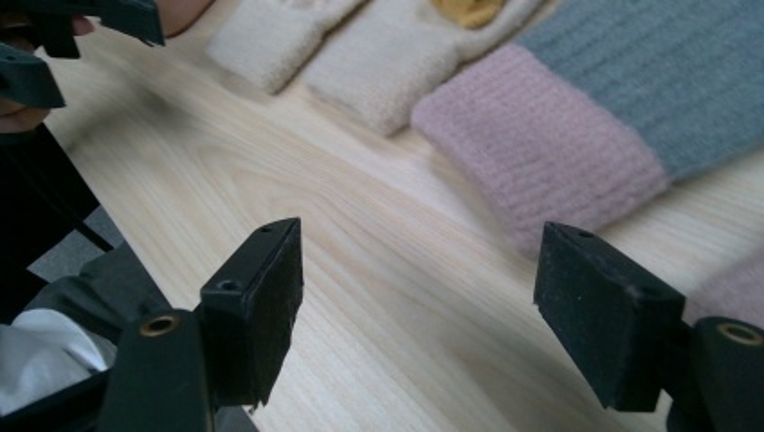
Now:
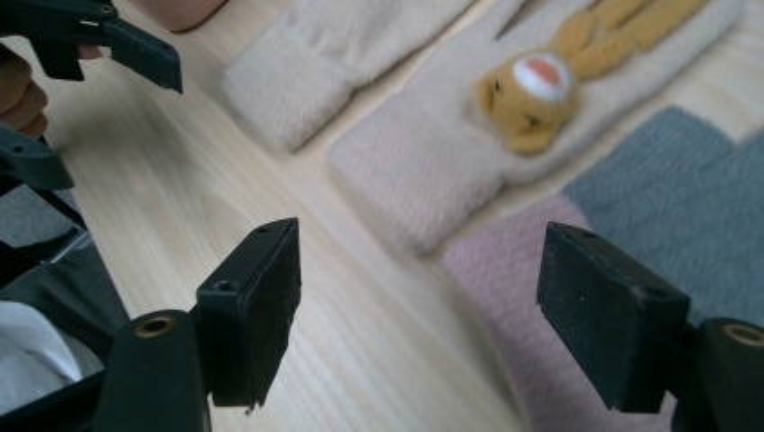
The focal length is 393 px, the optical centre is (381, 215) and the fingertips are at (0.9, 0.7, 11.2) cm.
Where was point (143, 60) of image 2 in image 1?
[127, 16]
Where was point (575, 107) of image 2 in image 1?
out of view
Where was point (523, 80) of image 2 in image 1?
out of view
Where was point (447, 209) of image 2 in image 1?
[411, 82]
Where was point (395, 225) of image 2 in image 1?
[366, 106]
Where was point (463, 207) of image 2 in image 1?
[425, 79]
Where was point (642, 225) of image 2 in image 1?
[585, 50]
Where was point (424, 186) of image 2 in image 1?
[388, 69]
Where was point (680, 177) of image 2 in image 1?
[615, 9]
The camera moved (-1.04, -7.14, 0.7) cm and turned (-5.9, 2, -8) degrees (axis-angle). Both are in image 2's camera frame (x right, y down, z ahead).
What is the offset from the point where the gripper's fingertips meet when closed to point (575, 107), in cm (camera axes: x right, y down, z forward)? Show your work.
Match in image 1: out of view, so can't triangulate
Depth by eye ≈ 16.7 cm
Right of the camera = (x − centre x) × depth ÷ focal length = (575 − 381) × 16.7 ÷ 393 = 8.2 cm
Down from the camera = (y − centre y) × depth ÷ focal length = (107 − 215) × 16.7 ÷ 393 = -4.6 cm
Offset = (right, down, depth) − fingertips = (8.2, -4.6, 16.7) − (0.9, 0.7, 11.2) = (7.3, -5.3, 5.5) cm
Between the fingers? no
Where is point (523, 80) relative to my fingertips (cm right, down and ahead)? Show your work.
Match in image 1: out of view, so can't triangulate
Depth by eye ≈ 15.9 cm
Right of the camera = (x − centre x) × depth ÷ focal length = (523 − 381) × 15.9 ÷ 393 = 5.7 cm
Down from the camera = (y − centre y) × depth ÷ focal length = (80 − 215) × 15.9 ÷ 393 = -5.5 cm
Offset = (right, down, depth) − fingertips = (5.7, -5.5, 15.9) − (0.9, 0.7, 11.2) = (4.8, -6.2, 4.7) cm
Between the fingers? no
